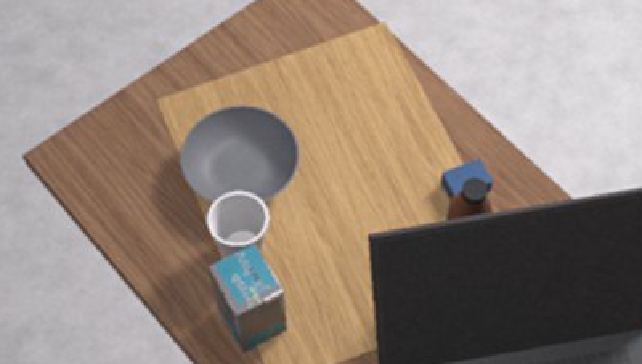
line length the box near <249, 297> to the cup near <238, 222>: 18 centimetres
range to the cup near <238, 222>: 142 centimetres
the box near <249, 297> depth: 126 centimetres
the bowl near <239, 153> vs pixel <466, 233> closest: Pixel <466, 233>
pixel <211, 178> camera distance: 147 centimetres
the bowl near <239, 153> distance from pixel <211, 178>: 5 centimetres
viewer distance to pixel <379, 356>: 131 centimetres
